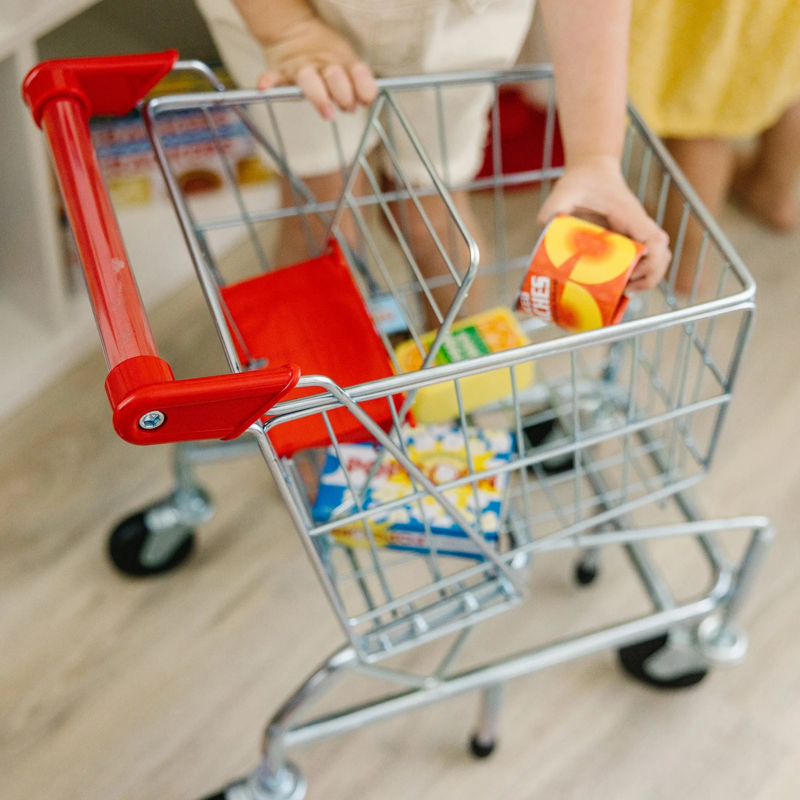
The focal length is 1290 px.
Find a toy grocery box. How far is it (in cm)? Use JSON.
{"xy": [397, 484], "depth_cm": 99.3}
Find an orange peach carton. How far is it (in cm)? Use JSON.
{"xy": [579, 274], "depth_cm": 87.7}
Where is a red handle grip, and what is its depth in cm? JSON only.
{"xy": [112, 268], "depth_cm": 79.5}
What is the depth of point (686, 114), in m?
1.41
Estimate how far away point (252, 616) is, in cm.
129.0
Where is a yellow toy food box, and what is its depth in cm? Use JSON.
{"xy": [461, 349], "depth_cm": 100.7}
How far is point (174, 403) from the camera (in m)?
0.74
